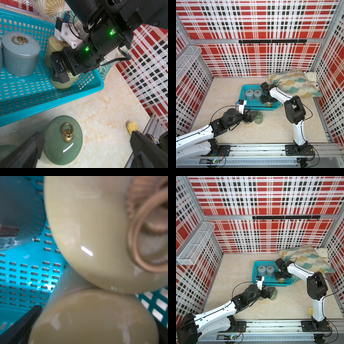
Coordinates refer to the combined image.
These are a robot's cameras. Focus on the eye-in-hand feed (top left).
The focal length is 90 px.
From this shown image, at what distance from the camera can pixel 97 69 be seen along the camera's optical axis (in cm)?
32.6

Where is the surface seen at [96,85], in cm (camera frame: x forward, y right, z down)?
(30.5, 4.2, 0.4)

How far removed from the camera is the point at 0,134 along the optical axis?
204 millimetres

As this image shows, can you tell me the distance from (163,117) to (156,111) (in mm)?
46

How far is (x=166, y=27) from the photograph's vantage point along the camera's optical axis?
123 millimetres

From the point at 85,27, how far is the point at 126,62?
1.985ft

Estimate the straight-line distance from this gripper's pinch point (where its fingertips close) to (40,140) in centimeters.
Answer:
5.9

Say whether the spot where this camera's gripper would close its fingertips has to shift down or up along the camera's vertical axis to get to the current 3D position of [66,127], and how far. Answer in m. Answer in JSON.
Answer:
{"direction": "down", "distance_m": 0.031}

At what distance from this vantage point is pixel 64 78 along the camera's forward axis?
22.4 cm

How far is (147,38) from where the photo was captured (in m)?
0.570

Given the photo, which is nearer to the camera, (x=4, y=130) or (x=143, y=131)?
(x=4, y=130)

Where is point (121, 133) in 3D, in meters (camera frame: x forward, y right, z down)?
(0.380, 0.153, 0.187)

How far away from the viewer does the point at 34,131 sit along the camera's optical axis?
23.5 cm

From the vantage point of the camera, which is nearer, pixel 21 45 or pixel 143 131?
pixel 21 45

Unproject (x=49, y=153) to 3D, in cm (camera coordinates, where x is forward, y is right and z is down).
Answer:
(16.0, -5.8, 10.8)

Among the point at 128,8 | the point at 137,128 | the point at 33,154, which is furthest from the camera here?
the point at 137,128

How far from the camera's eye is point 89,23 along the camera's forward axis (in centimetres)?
16.5

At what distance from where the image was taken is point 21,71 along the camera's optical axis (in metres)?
0.265

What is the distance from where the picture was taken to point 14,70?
0.258 meters

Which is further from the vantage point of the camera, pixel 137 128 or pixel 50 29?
pixel 137 128

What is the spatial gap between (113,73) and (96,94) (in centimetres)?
24.2

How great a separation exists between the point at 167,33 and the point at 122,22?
0.550 m

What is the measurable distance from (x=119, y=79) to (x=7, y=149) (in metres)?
0.580

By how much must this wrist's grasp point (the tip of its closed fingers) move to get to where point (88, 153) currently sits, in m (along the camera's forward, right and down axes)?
(0.181, 0.012, 0.139)

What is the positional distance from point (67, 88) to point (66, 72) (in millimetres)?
117

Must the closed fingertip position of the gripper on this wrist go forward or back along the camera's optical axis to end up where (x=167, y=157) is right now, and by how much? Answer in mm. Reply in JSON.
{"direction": "back", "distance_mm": 36}

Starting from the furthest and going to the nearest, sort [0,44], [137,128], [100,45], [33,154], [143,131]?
[143,131] > [137,128] > [0,44] > [100,45] > [33,154]
